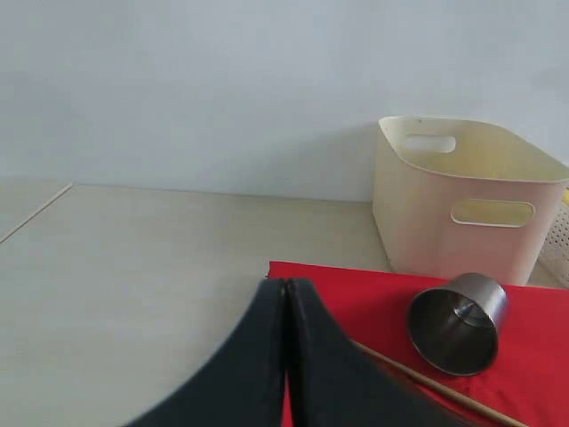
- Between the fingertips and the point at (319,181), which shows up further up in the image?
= The point at (319,181)
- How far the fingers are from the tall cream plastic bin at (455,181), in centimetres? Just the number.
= 34.7
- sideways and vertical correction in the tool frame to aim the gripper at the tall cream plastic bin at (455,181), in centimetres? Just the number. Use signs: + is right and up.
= 16.4, -6.6
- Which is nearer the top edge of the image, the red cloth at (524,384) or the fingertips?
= The fingertips
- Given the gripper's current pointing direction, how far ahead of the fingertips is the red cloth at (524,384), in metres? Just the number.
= 0.175
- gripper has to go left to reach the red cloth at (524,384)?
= No
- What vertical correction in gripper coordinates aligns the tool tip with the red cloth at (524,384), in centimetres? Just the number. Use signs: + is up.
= -19.4
